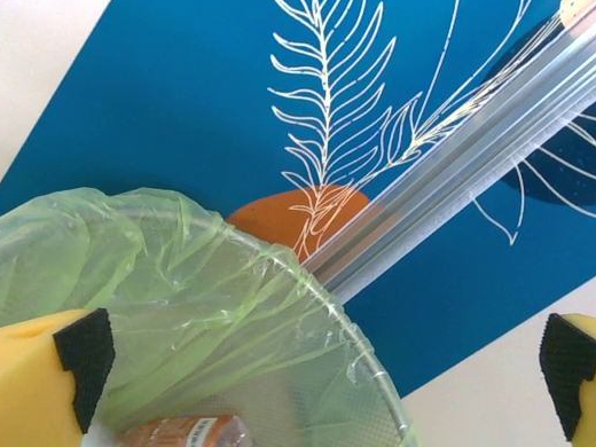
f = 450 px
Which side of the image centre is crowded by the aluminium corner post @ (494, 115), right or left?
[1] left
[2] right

2

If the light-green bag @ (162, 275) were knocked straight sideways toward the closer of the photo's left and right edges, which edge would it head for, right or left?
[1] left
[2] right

1

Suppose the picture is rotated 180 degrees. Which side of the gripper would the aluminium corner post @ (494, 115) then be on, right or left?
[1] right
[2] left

2

